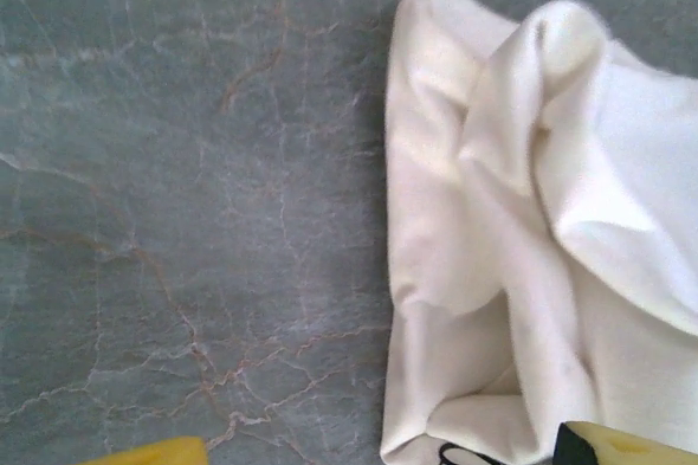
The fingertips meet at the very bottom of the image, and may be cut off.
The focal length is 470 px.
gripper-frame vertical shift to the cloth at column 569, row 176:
4.2 cm up
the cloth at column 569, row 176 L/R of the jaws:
right
